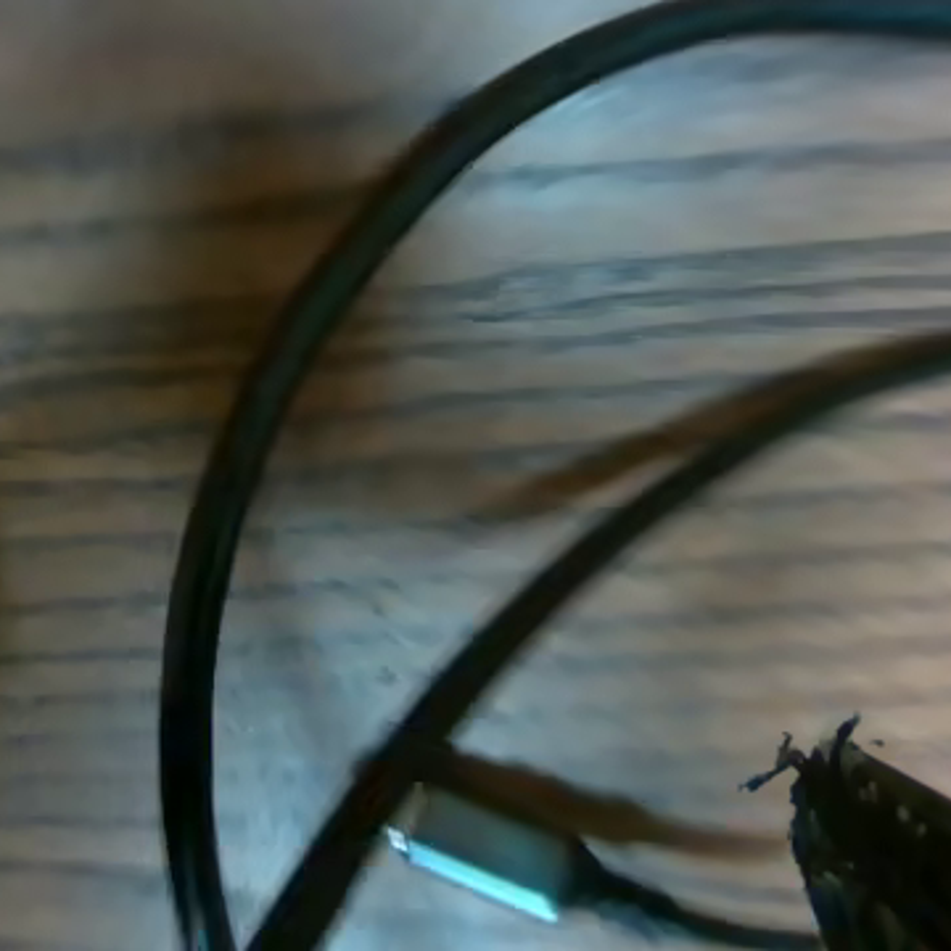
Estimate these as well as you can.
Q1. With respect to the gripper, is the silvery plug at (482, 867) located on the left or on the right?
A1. Right.

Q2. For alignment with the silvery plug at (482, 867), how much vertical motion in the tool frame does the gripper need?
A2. 2.2 cm down.

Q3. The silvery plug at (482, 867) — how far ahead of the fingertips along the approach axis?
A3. 0.6 cm.

